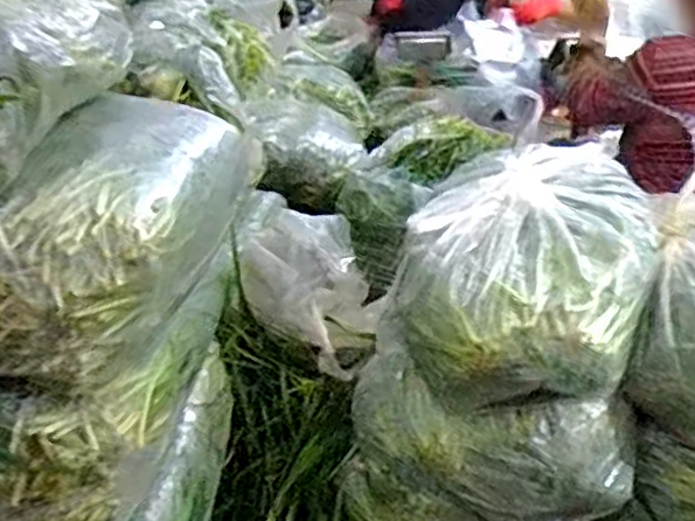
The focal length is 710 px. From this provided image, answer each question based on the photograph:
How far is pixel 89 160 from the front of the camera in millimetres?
797

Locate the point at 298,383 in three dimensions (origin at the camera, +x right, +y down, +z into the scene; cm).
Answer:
(-9.1, 23.0, 131.7)

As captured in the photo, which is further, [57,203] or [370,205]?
[370,205]

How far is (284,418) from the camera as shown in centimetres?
127.0

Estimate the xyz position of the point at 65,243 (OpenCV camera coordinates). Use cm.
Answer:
(-28.0, -1.7, 70.3)

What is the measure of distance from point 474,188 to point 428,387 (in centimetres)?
28.5

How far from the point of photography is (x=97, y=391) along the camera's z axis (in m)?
0.779

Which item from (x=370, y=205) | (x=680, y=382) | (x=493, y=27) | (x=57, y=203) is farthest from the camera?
(x=493, y=27)

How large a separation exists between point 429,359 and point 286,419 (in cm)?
42.9

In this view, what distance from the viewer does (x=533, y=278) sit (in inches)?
32.86

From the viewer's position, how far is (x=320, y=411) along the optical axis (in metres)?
1.260

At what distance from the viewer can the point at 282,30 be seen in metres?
2.288

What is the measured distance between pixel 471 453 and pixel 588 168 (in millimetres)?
451

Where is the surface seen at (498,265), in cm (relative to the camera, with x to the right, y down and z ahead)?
(18.5, 0.6, 86.5)

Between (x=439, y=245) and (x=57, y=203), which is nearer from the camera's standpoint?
(x=57, y=203)

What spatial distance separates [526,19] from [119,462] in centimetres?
204.0

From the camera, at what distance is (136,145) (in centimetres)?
90.1

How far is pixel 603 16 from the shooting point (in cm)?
151.5

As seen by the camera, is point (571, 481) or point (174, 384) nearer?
point (571, 481)

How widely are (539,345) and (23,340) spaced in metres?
0.551

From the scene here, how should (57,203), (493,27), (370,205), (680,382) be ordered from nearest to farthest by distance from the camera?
(57,203), (680,382), (370,205), (493,27)

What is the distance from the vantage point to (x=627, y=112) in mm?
1292

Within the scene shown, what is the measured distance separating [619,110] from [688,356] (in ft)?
2.082
